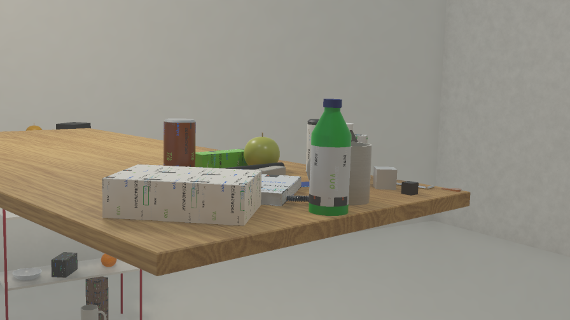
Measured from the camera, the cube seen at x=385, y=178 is 129.2 cm away.
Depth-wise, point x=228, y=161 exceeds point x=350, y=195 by 37.1 cm.
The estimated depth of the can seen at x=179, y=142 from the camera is 132.5 cm.
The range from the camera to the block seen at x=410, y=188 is 123.7 cm.
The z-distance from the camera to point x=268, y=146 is 146.7 cm.
